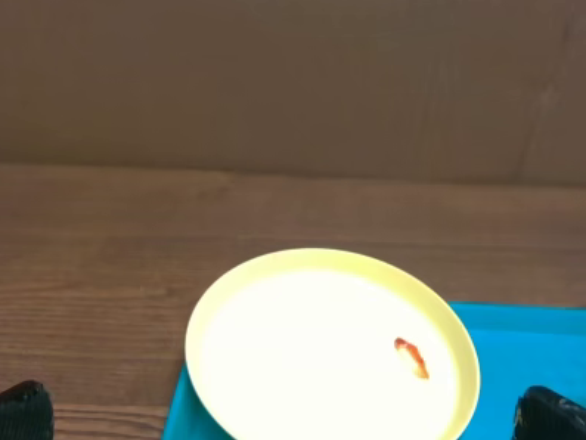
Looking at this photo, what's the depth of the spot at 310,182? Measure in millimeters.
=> 598 mm
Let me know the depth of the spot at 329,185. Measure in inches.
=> 23.3 in
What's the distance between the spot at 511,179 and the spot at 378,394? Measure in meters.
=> 0.442 m
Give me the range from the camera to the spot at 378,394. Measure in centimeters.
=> 29.8 cm
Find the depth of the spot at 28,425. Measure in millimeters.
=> 85 mm
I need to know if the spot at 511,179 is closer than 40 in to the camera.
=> Yes
